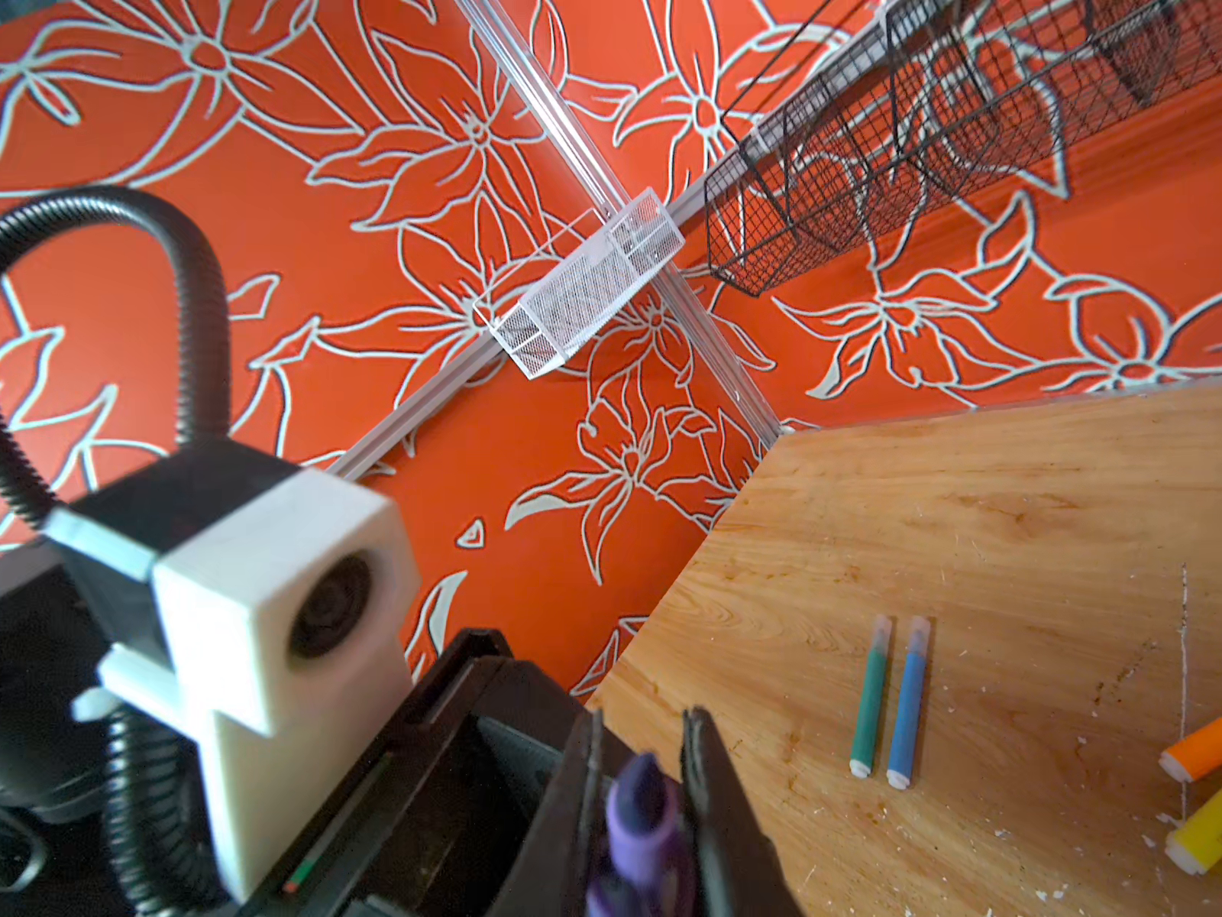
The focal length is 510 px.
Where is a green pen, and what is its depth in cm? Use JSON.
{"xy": [862, 753], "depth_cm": 39.8}
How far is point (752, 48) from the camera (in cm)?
54.1
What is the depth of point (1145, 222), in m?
0.43
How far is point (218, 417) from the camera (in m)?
0.12
